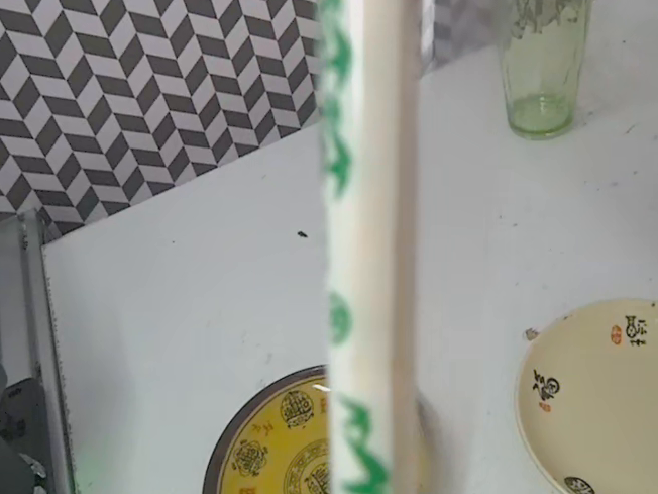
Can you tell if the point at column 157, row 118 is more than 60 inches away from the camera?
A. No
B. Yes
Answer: A. No
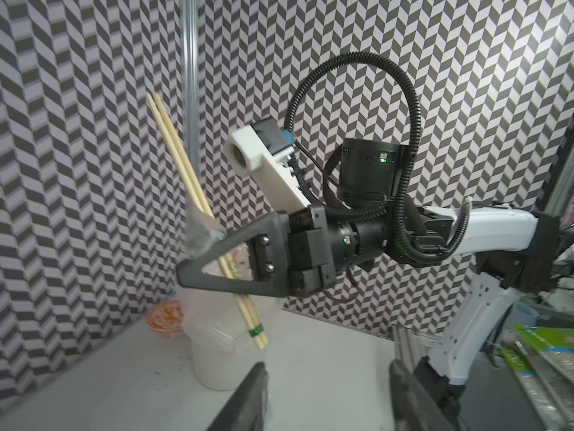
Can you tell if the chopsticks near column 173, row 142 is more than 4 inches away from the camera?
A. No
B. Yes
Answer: B. Yes
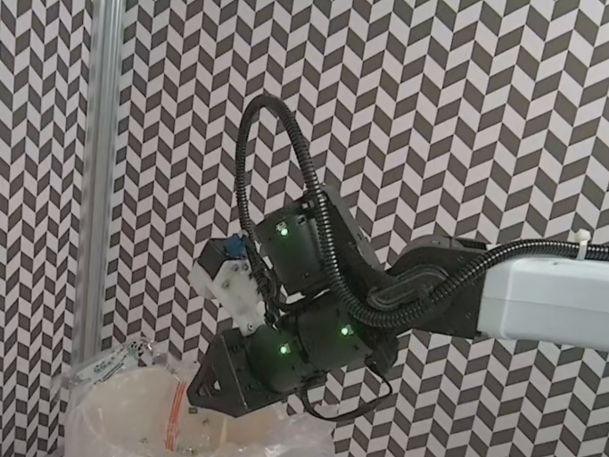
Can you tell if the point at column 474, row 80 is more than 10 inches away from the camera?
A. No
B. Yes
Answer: B. Yes
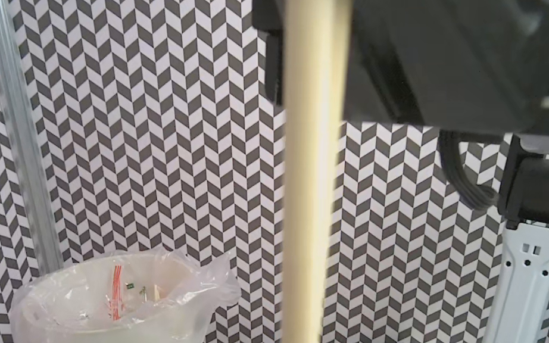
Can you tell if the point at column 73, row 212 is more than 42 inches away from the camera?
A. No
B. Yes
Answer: A. No
